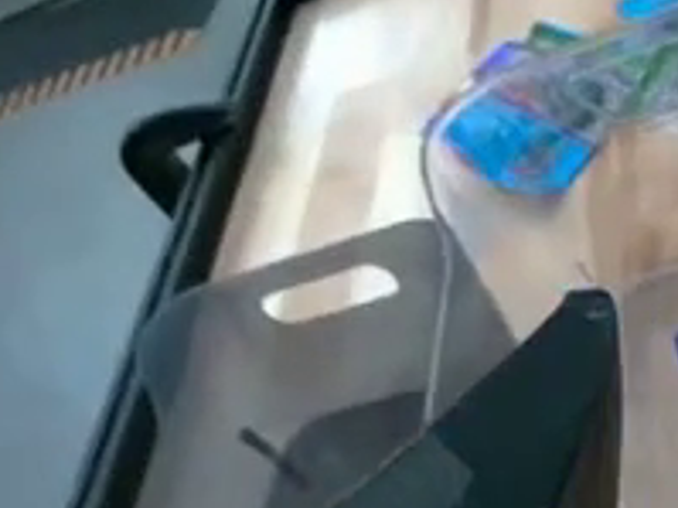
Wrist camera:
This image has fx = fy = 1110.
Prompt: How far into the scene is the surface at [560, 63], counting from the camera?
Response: 20.2 inches

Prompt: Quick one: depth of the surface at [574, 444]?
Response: 2.9 inches

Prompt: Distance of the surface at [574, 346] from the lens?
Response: 3.6 inches

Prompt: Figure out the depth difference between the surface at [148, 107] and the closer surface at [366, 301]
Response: 100.5 inches

